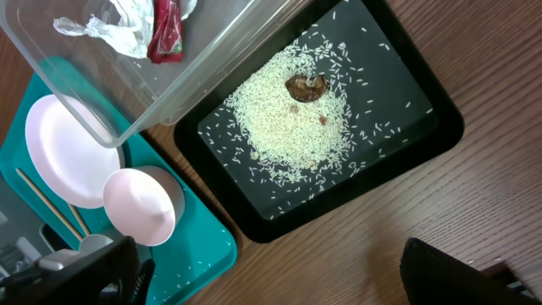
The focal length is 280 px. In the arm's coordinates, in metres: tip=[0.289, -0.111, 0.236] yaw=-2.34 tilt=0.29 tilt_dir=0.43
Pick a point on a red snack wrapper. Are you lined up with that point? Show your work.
Red snack wrapper: pixel (164, 51)
Where the gripper would land: (326, 117)
Gap right in the picture ≈ -0.188 m
Gap up in the picture ≈ 0.071 m
Picture right, in the arm's axes = (cos(yaw), sin(yaw)) = (cos(-2.34), sin(-2.34)) = (-0.696, -0.718)
Picture up, in the arm's axes = (-sin(yaw), cos(yaw)) = (0.718, -0.696)
Move = gap right × picture right + gap up × picture up = -0.188 × (-0.696, -0.718) + 0.071 × (0.718, -0.696) = (0.182, 0.086) m
Target = tip + move = (0.289, -0.111) + (0.182, 0.086) = (0.471, -0.025) m
Distance to move = √(0.182² + 0.086²) = 0.201 m
Lined up (within 0.02 m)? 0.201 ≥ 0.02, so no
